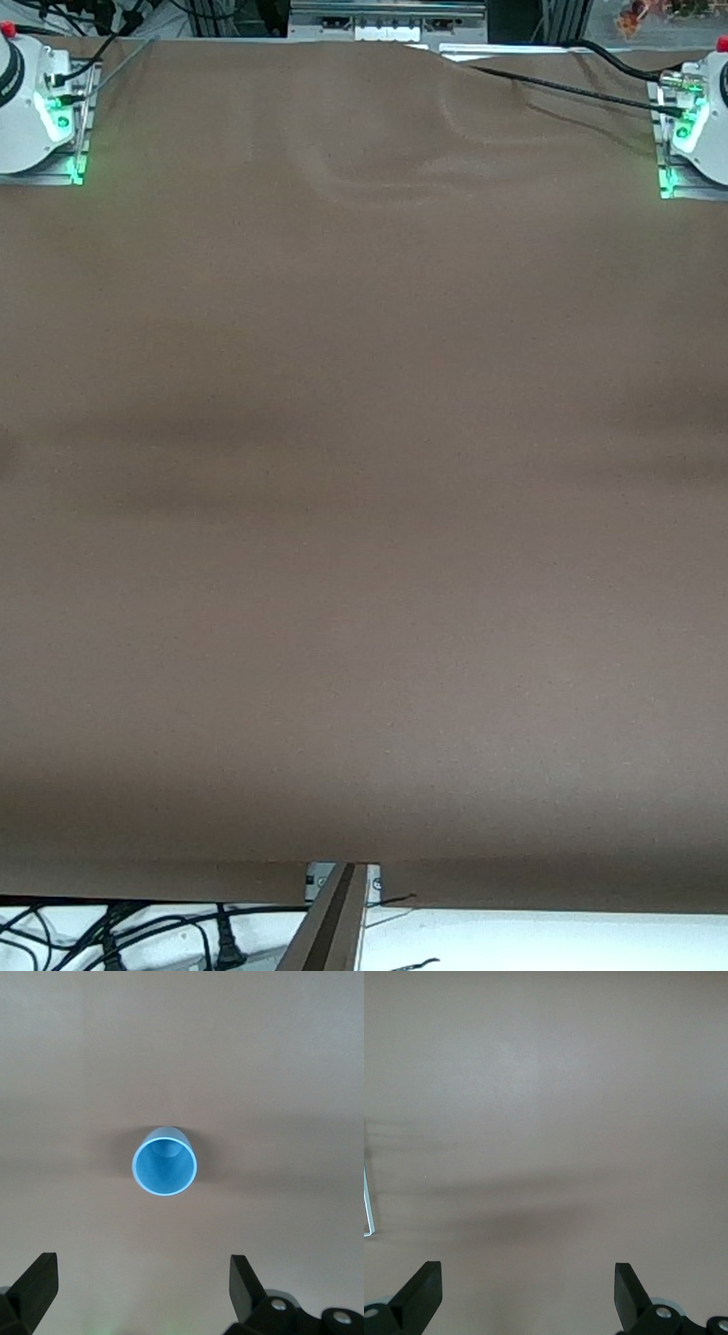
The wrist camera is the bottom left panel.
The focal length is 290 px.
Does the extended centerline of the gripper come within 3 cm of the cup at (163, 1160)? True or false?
true
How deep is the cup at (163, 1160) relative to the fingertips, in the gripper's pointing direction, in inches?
11.6
